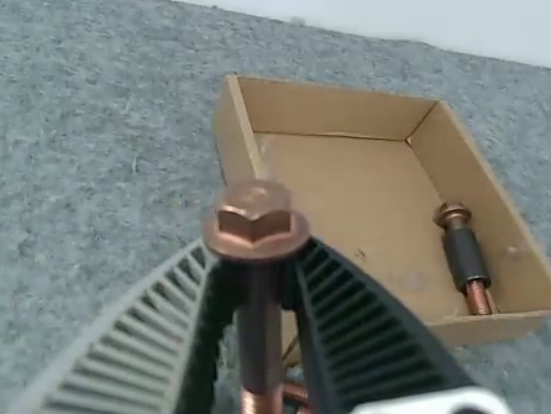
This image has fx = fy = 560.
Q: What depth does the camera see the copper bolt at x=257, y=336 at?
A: It's roughly 12.4 centimeters from the lens.
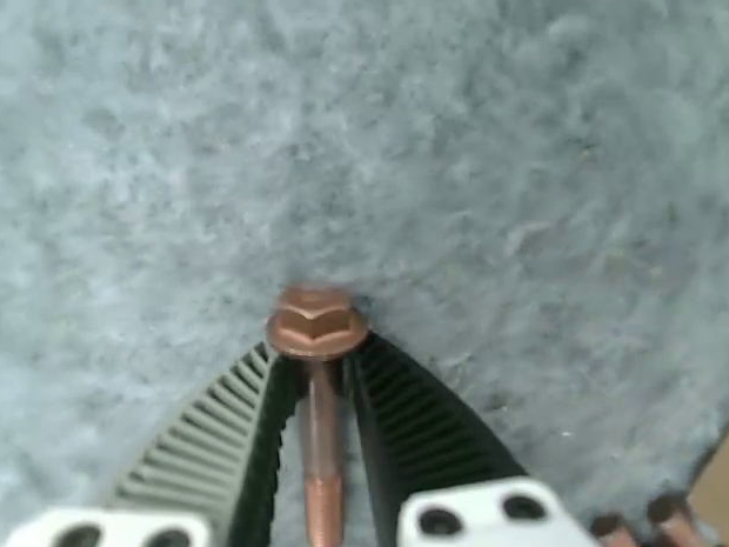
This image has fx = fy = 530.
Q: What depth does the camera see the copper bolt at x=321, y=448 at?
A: It's roughly 12.2 centimeters from the lens.
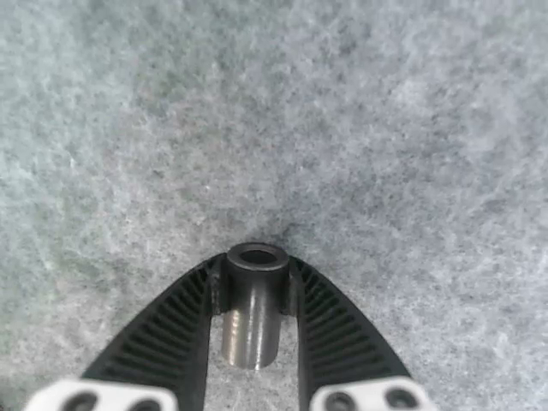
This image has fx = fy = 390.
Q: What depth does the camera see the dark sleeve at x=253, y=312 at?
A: It's roughly 11.2 centimeters from the lens.
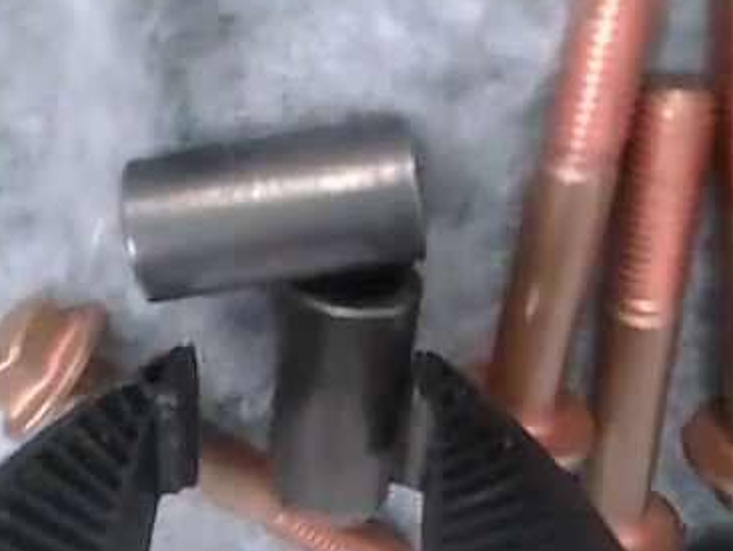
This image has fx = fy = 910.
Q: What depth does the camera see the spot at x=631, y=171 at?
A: It's roughly 13.7 centimeters from the lens.
